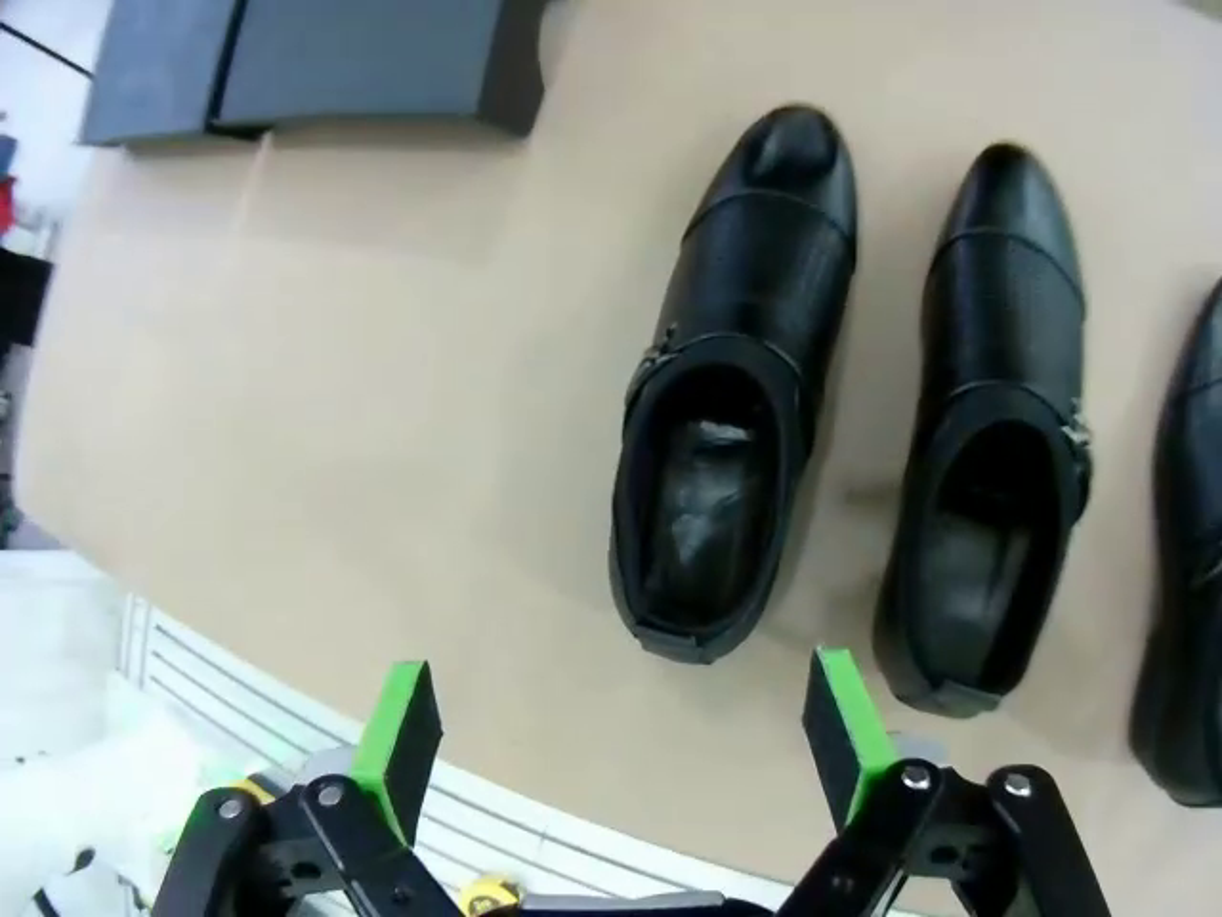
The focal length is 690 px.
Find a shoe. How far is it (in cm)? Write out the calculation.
Location: (728, 383)
Edges: (644, 360), (819, 401)
Size in pixels = sqrt((819 - 644)^2 + (401 - 360)^2) = 180 px
True size: about 7.3 cm
Depth = focal length * true size / size in pixels = 690 * 7.3 / 180 = 28.0 cm
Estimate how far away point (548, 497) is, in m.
0.363
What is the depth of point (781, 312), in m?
0.267
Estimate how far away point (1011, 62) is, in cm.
30.3
